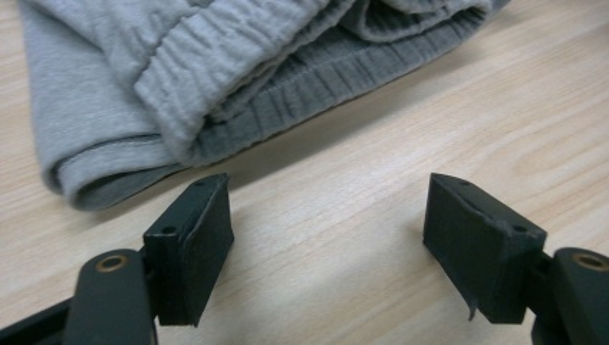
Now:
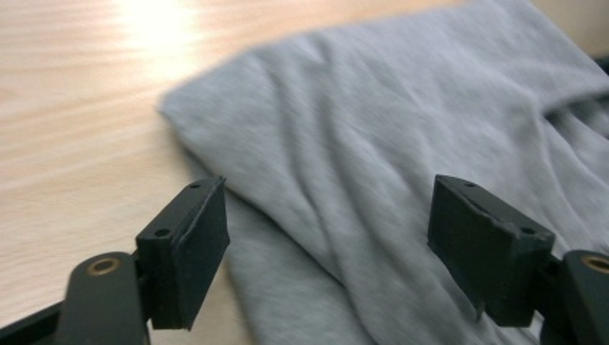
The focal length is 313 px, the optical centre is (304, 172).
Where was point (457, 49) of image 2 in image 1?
out of view
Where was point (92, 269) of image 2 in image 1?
on the gripper
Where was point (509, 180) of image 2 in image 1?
[424, 82]
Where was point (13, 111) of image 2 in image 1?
out of view
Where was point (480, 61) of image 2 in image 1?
out of view
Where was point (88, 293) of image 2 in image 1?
on the gripper
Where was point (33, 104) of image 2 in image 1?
out of view
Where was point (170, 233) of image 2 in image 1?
on the gripper
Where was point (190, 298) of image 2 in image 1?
on the gripper
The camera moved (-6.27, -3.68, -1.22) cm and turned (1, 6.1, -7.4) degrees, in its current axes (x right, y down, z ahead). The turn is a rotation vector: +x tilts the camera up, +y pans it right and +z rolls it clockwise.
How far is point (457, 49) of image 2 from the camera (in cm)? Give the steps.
Match in image 1: out of view, so can't triangulate
Depth ≈ 21.3 cm
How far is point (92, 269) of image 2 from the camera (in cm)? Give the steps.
Match in image 1: it moves with the camera, so can't triangulate
Depth ≈ 6.2 cm
